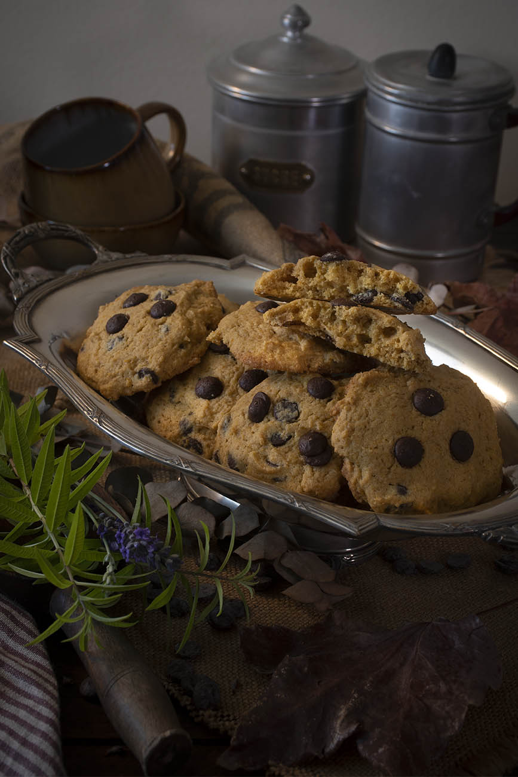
Query: open gripper how much for the tall metal canister located at 291,127?
Result: About 0.109 metres
Query: open gripper how much for the ceramic mug?
Result: About 0.102 metres
Query: For this image, determine the depth of the tall metal canister located at 291,127.
Result: About 0.809 metres
Query: What length does the cookie with visible crumb texture located at 344,284 have?
Result: About 0.085 metres
Query: What is the longest dimension of the brown glazed bowl?
Result: About 0.096 metres
Query: How far is the dried leaf located at 318,241 from where the picture was taken?
Result: About 0.783 metres
